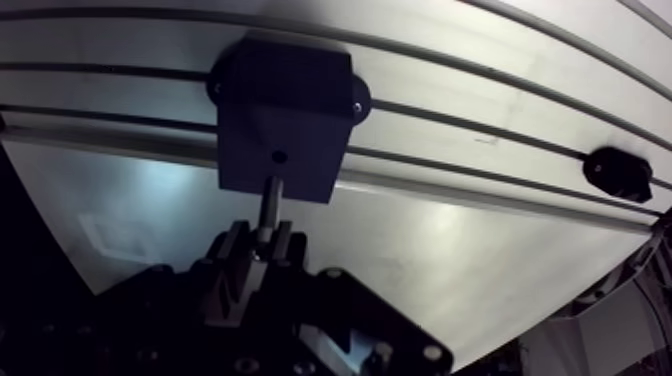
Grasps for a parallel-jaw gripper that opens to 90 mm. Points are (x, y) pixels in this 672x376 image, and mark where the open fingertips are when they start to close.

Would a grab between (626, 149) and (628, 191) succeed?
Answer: No

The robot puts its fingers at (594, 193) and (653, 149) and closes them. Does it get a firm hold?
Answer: Yes

